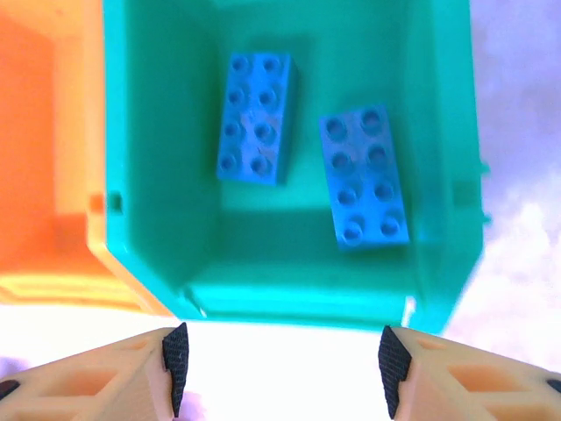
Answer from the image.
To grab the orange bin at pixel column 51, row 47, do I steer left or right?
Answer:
Left for the orange bin.
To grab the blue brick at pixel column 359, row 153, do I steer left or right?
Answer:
Right for the blue brick at pixel column 359, row 153.
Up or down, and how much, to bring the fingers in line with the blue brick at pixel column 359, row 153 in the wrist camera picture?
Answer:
Just 30 mm up.
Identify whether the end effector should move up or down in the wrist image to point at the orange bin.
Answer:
Up from the camera's view.
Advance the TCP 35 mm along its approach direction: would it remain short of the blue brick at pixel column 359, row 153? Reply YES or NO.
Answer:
YES
